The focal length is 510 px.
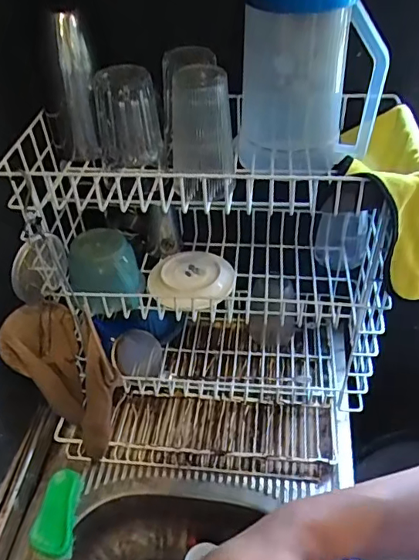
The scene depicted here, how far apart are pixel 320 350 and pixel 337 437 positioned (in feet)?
0.507

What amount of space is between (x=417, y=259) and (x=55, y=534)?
599mm

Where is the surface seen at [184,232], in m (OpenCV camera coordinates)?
(-0.043, -0.079, 0.853)

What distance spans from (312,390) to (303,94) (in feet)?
1.498

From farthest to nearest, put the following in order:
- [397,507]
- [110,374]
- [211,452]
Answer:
[211,452], [110,374], [397,507]

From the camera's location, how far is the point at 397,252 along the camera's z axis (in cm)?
58.8

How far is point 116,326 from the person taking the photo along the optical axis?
2.886ft

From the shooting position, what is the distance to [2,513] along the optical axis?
0.694m

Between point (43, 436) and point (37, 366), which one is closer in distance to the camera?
point (37, 366)

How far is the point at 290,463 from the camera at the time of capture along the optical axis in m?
0.771

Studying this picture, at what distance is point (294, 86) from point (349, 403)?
0.489 metres

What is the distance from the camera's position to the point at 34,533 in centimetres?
69.2

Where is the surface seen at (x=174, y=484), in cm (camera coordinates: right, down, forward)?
(-5.4, 31.4, 77.7)

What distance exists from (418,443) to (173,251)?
701 mm

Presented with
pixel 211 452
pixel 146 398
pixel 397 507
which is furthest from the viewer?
pixel 146 398

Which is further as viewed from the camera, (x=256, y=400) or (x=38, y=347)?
(x=256, y=400)

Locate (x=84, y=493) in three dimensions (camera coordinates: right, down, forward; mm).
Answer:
(-190, 324, 771)

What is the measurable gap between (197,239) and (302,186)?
316mm

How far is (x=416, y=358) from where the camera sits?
1028mm

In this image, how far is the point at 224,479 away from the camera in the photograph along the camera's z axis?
0.777 m

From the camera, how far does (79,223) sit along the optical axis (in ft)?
2.770

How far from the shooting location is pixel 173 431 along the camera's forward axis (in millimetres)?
832
